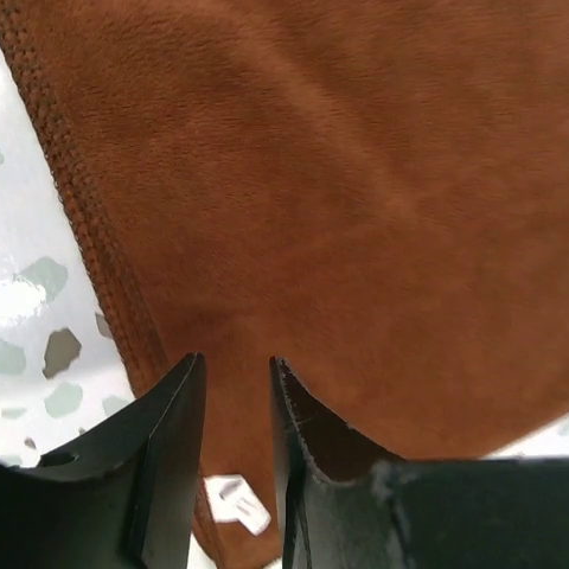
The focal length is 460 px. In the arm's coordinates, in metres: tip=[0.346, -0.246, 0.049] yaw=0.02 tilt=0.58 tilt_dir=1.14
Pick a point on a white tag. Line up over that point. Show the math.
White tag: at (234, 503)
Spot straight below the gripper: (216, 327)
Gap right in the picture ~ 0.006 m
Gap up in the picture ~ -0.089 m
Picture right, in the arm's axes = (cos(yaw), sin(yaw)) = (cos(0.02), sin(0.02)) = (1.000, 0.020)
Picture up, in the arm's axes = (-sin(yaw), cos(yaw)) = (-0.020, 1.000)
Move = gap right * picture right + gap up * picture up = 0.006 * (1.000, 0.020) + (-0.089) * (-0.020, 1.000) = (0.008, -0.089) m
Goal = tip + move = (0.346, -0.246) + (0.008, -0.089) = (0.354, -0.335) m
Distance to move = sqrt(0.008**2 + (-0.089)**2) = 0.089 m
Lined up before the move (within 0.02 m)? 0.089 >= 0.02, so no
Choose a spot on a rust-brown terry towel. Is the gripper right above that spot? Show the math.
Rust-brown terry towel: at (376, 192)
Spot straight below the gripper: (216, 327)
Gap right in the picture ~ 0.063 m
Gap up in the picture ~ 0.049 m
Picture right, in the arm's axes = (cos(yaw), sin(yaw)) = (cos(0.02), sin(0.02)) = (1.000, 0.020)
Picture up, in the arm's axes = (-sin(yaw), cos(yaw)) = (-0.020, 1.000)
Move = gap right * picture right + gap up * picture up = 0.063 * (1.000, 0.020) + 0.049 * (-0.020, 1.000) = (0.062, 0.050) m
Goal = tip + move = (0.346, -0.246) + (0.062, 0.050) = (0.408, -0.196) m
Distance to move = sqrt(0.062**2 + 0.050**2) = 0.080 m
Lined up (within 0.02 m)? 0.080 >= 0.02, so no
